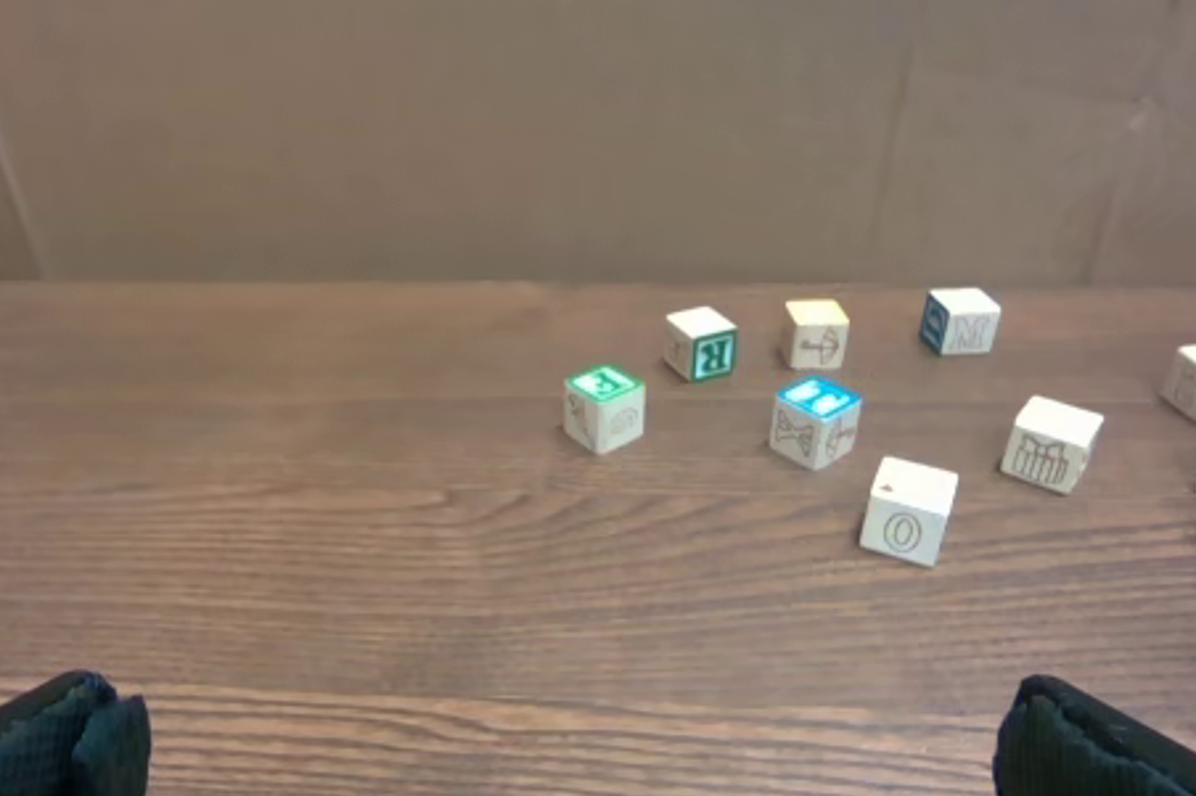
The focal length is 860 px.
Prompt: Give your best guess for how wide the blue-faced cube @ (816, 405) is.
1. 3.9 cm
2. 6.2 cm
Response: 1.

